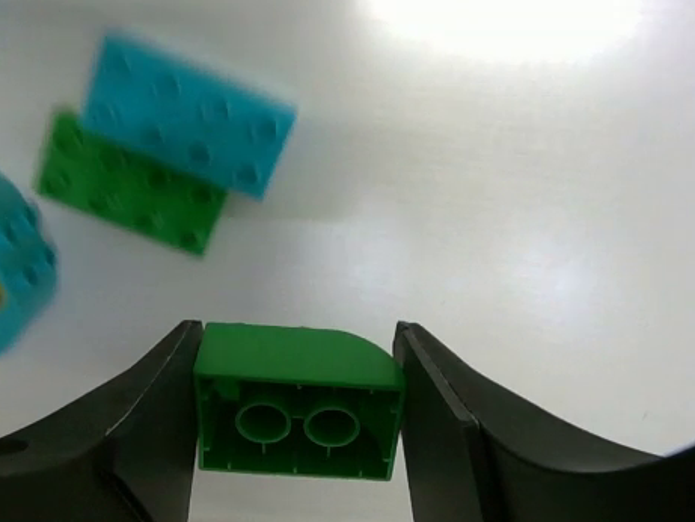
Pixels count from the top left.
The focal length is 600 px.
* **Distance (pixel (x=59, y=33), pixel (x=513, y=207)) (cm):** 16.6
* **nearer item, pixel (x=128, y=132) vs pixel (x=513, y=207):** pixel (x=128, y=132)
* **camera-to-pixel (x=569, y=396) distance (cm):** 25.0
